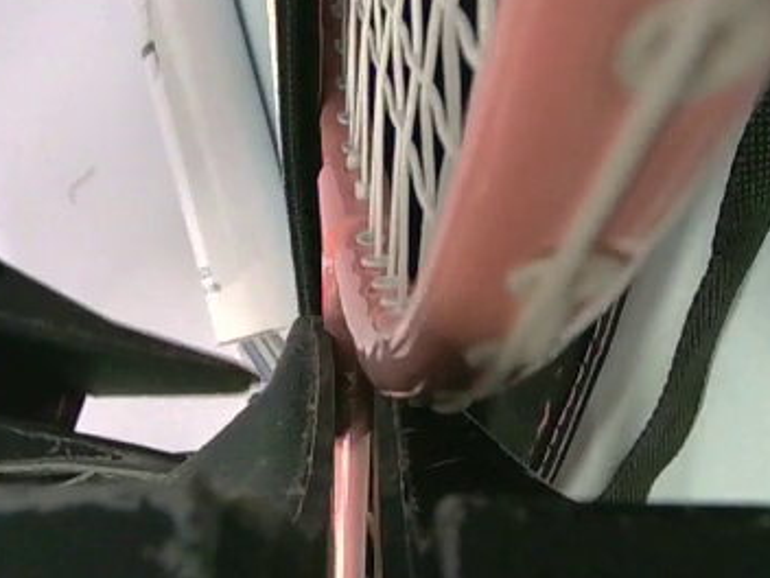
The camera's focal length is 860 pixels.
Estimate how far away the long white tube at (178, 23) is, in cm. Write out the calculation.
Actual span: about 5.7 cm
Opposite edges: (143, 33), (234, 9)
Apparent span = sqrt((234 - 143)^2 + (33 - 9)^2) = 94 px
Distance from the camera = focal length * actual span / apparent span = 860 * 5.7 / 94 = 52.1 cm
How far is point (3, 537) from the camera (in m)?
0.033
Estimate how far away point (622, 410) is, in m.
0.228
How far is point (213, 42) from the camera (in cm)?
51.7
